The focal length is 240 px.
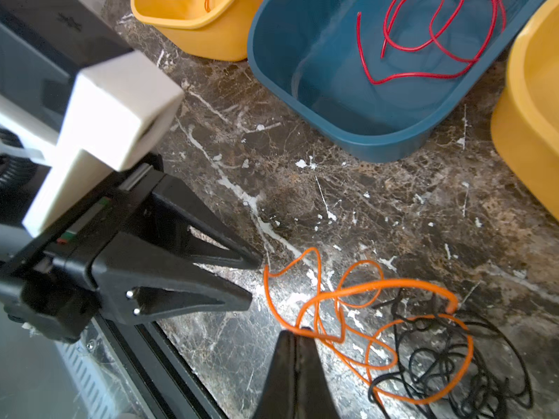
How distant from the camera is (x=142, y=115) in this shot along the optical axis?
80 millimetres

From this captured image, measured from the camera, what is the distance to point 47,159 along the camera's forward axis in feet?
0.309

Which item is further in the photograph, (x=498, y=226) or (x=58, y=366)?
(x=58, y=366)

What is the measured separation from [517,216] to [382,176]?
9.0cm

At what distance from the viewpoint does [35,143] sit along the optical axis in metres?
0.088

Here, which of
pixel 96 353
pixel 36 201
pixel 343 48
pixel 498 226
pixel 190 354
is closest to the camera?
pixel 36 201

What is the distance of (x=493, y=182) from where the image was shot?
15.4 centimetres

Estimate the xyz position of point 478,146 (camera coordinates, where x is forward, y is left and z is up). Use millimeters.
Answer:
(161, -146, 43)

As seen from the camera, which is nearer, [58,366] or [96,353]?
[96,353]

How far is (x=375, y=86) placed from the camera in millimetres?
198

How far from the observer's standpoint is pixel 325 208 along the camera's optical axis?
204mm

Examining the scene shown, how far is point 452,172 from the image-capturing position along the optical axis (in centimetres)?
16.6

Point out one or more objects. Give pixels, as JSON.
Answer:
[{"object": "orange cable", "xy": [396, 282]}]

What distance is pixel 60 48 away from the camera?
2.73 inches

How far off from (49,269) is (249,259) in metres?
0.097

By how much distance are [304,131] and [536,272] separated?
0.645 feet

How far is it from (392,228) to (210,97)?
0.247 metres

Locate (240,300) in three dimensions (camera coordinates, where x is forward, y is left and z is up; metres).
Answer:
(0.143, 0.023, -0.051)
